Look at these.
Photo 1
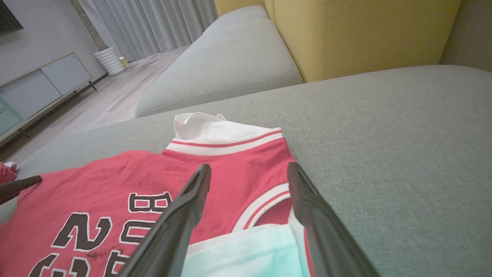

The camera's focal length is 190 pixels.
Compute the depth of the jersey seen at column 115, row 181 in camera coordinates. around 10.0 in
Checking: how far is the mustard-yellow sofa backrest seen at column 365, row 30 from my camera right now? around 15.5 in
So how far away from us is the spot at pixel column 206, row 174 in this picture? around 4.0 in
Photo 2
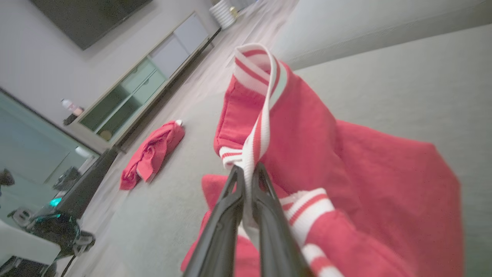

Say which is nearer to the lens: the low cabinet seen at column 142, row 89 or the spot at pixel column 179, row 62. the low cabinet seen at column 142, row 89
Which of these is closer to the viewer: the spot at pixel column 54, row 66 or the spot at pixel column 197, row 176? the spot at pixel column 197, row 176
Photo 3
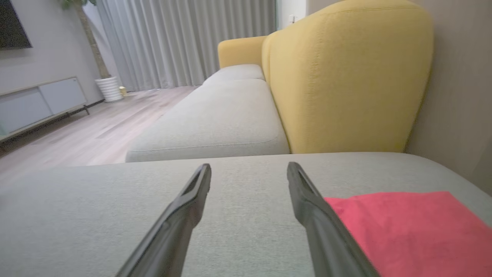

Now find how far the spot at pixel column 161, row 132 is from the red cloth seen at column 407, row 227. around 27.5 in
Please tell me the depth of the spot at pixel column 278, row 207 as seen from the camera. around 11.2 in
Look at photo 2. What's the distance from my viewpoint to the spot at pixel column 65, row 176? around 67.8 in
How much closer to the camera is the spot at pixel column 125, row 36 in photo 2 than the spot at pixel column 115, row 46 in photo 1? 47.6 in
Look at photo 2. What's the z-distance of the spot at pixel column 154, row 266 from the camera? around 11.8 in
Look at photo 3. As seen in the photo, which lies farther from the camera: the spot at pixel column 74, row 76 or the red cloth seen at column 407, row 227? the spot at pixel column 74, row 76
